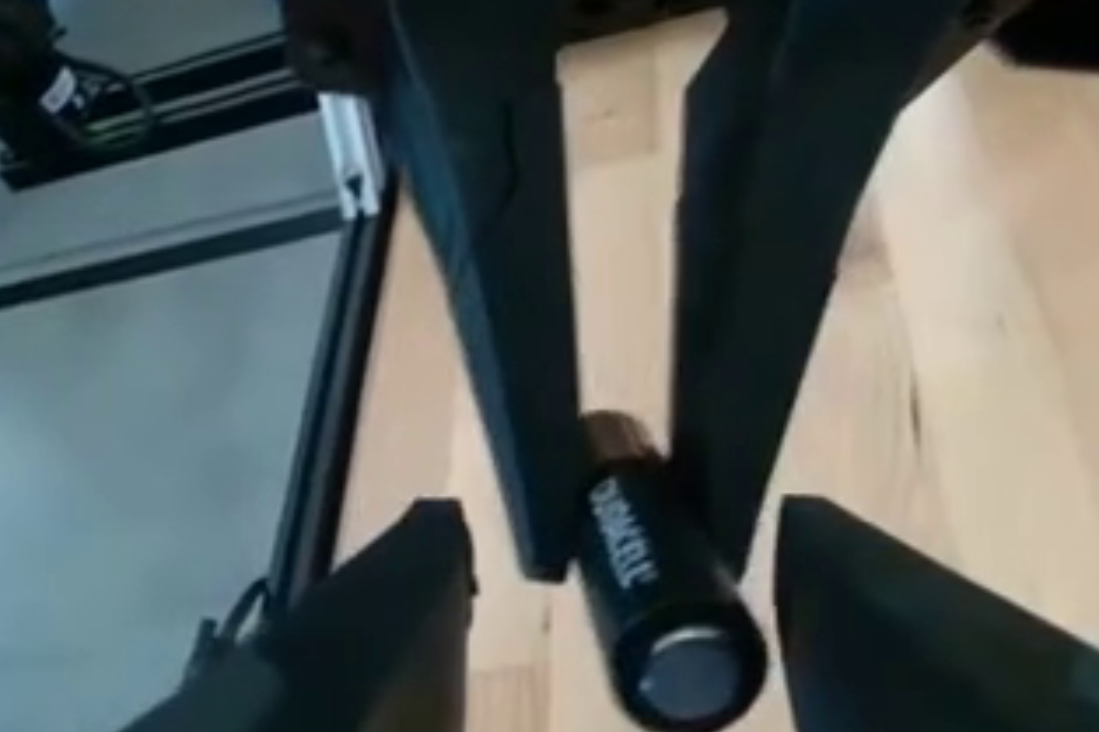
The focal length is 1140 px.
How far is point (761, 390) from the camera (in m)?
0.122
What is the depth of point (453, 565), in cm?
9.1
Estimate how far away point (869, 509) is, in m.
0.398
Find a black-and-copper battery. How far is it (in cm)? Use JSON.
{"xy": [677, 628], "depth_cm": 9.6}
